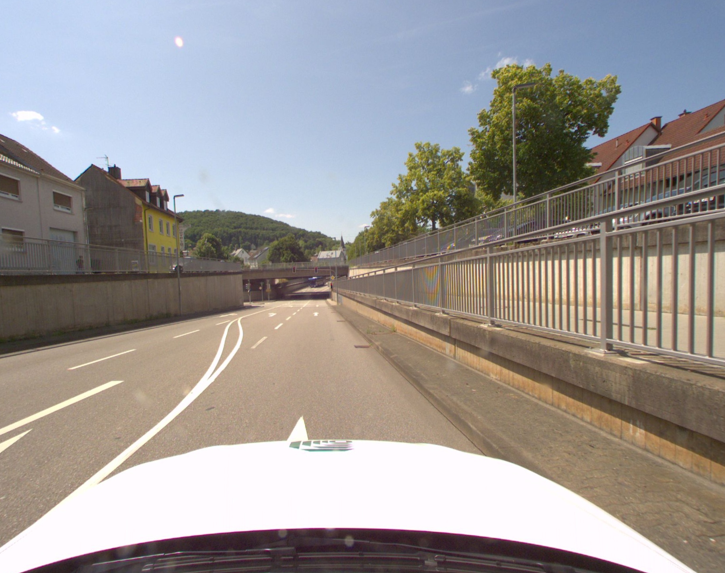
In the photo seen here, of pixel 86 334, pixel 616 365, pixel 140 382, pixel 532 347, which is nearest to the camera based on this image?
pixel 616 365

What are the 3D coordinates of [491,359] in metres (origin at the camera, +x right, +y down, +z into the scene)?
(1.95, 1.12, 6.24)

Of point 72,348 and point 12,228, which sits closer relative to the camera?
point 72,348

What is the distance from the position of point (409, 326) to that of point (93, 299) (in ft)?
45.5

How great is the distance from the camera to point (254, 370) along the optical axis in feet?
24.8

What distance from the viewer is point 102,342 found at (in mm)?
12124

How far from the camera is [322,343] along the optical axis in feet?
39.2

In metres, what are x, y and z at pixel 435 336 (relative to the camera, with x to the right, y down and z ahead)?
(1.62, 1.12, 9.04)

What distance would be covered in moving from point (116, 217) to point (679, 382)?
44861 millimetres

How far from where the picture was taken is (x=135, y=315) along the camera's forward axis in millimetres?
19478

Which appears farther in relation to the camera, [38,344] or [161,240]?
[161,240]

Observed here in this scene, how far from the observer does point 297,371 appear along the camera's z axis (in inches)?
293

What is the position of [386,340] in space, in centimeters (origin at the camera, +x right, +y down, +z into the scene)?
(63, 152, 1123)

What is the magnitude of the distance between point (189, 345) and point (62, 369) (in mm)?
4023

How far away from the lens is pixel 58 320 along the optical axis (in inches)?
528

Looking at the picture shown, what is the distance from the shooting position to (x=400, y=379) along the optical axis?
696cm

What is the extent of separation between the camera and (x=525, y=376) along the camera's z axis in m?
5.30

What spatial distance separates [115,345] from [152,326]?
7979mm

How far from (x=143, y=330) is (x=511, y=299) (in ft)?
54.5

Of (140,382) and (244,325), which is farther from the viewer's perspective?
(244,325)

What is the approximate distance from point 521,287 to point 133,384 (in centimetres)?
637

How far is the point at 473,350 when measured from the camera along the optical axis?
699 centimetres

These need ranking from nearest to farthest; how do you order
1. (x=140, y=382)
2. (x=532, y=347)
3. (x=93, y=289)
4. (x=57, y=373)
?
(x=532, y=347) → (x=140, y=382) → (x=57, y=373) → (x=93, y=289)
